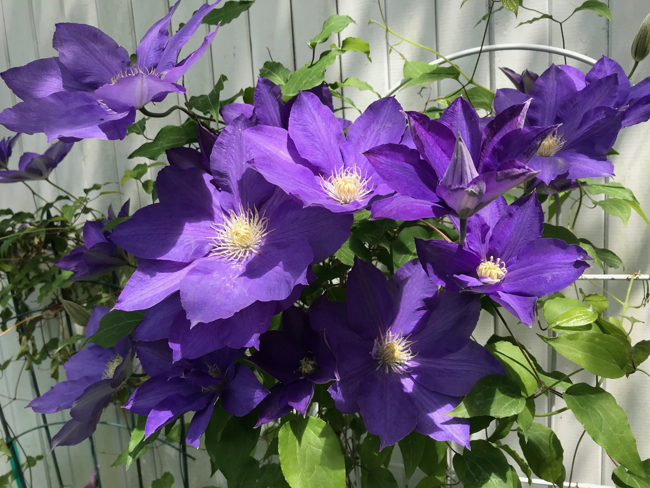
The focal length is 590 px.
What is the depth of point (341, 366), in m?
0.382
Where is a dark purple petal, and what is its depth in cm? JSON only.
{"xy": [166, 231], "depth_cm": 36.8}
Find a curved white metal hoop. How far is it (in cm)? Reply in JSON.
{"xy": [502, 47], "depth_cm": 53.4}
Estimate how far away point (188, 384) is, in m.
0.414
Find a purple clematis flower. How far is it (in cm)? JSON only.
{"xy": [224, 238], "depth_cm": 37.5}
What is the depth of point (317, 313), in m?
0.388
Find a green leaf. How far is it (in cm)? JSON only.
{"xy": [605, 423], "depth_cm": 34.0}
